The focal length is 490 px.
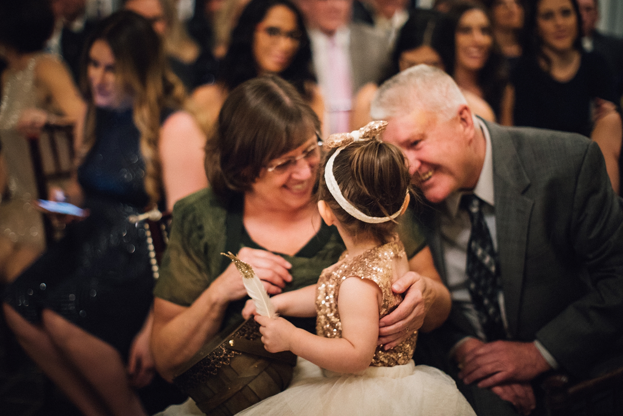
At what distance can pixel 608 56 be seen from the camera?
5.81 feet

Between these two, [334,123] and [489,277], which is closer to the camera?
[489,277]

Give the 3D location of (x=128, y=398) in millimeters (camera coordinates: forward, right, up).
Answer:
(1914, -721, -748)

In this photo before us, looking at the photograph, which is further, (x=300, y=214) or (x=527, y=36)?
(x=527, y=36)

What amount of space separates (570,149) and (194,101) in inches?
64.8

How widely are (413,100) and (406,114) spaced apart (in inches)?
2.1

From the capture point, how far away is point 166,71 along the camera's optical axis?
2248 millimetres

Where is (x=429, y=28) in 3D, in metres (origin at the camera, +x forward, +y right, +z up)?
(2.43, 0.59, 0.90)

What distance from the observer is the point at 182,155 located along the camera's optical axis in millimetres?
2059

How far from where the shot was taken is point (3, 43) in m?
2.65

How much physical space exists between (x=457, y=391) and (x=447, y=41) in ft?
5.68

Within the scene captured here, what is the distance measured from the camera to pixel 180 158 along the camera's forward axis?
206 cm

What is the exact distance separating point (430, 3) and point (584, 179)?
2291mm

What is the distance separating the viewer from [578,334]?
4.86 ft

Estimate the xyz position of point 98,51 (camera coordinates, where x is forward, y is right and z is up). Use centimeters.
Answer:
(213, -93, 68)

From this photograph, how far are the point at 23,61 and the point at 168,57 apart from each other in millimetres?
1038

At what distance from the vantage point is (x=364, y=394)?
1.18 m

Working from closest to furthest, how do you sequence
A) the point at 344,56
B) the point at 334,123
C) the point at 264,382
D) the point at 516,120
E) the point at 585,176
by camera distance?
the point at 264,382 < the point at 585,176 < the point at 516,120 < the point at 334,123 < the point at 344,56

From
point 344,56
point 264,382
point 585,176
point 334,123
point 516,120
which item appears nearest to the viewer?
point 264,382

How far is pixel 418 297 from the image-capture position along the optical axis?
4.13 ft

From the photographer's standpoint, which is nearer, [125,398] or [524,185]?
[524,185]

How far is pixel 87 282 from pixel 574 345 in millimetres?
1820

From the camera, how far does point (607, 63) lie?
1.67 metres
